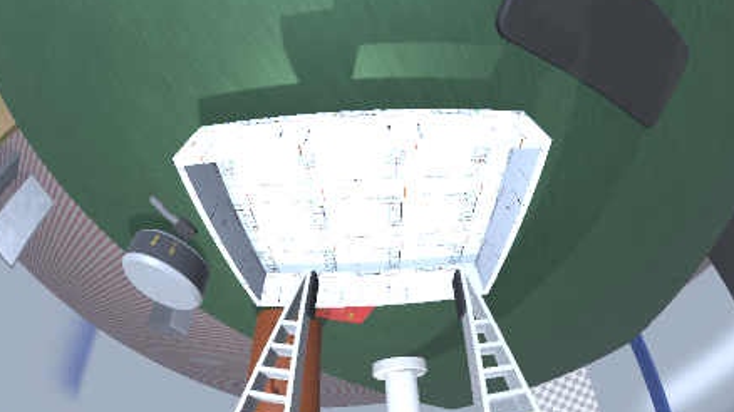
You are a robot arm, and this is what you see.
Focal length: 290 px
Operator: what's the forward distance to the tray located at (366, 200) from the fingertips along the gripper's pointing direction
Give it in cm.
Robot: 6.3 cm
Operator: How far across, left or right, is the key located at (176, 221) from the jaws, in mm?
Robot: Left 163 mm
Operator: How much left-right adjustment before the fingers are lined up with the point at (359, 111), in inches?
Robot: Left 0.5 in
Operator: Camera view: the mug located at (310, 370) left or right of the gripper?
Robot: Left
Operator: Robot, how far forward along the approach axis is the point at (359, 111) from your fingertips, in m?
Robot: 0.065 m
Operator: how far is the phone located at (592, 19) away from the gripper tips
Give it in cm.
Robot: 17.2 cm
